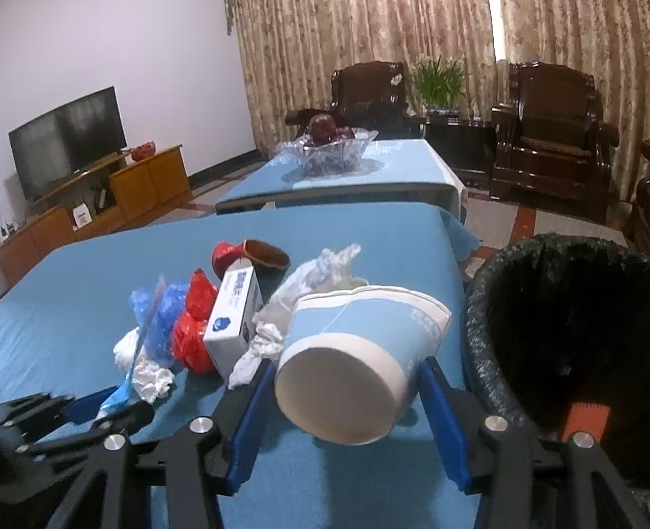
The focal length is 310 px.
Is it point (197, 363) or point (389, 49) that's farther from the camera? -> It would be point (389, 49).
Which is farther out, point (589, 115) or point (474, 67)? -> Looks like point (474, 67).
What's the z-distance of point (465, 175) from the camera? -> About 1.99 m.
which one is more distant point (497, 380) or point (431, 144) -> Point (431, 144), by depth.
